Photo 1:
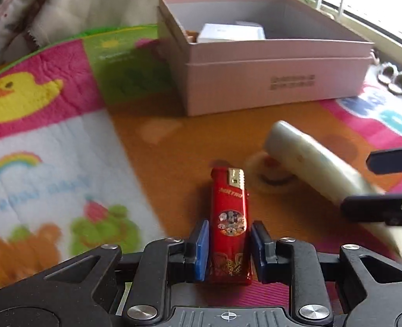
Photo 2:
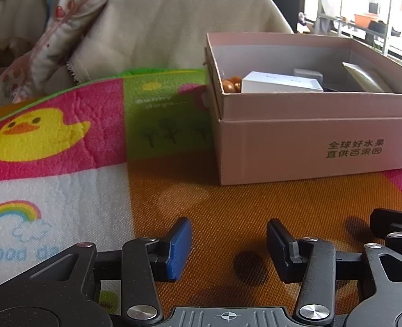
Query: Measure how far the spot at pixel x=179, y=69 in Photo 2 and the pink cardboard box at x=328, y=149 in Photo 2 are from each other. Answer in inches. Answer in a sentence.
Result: As the crow flies, the spot at pixel x=179, y=69 in Photo 2 to the pink cardboard box at x=328, y=149 in Photo 2 is 12 in.
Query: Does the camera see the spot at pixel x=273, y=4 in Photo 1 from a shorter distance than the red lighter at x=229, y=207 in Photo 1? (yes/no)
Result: no
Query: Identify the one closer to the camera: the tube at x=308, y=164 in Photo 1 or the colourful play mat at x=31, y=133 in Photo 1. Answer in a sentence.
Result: Weighing the tube at x=308, y=164 in Photo 1 against the colourful play mat at x=31, y=133 in Photo 1 for camera distance, the nearer is the tube.
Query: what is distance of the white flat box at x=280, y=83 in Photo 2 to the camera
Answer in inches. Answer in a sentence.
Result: The white flat box at x=280, y=83 in Photo 2 is at a depth of 9 in.
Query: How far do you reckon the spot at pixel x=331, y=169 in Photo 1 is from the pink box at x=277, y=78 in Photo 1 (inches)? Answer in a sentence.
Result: Measured point to point, the spot at pixel x=331, y=169 in Photo 1 and the pink box at x=277, y=78 in Photo 1 are 4 in apart.
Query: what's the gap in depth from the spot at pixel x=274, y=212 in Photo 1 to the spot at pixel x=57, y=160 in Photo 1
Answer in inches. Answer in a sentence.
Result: With the spot at pixel x=274, y=212 in Photo 1 set to zero depth, the spot at pixel x=57, y=160 in Photo 1 sits at 1 in.
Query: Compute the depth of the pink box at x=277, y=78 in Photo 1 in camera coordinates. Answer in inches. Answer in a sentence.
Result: Relative to the camera, the pink box at x=277, y=78 in Photo 1 sits at a depth of 10 in.
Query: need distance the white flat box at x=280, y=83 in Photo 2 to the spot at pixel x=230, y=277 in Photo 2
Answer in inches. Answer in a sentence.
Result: From the white flat box at x=280, y=83 in Photo 2 to the spot at pixel x=230, y=277 in Photo 2 it is 6 in.
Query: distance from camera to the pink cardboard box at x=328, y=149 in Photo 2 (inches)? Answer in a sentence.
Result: Looking through the camera, the pink cardboard box at x=328, y=149 in Photo 2 is about 7 in away.
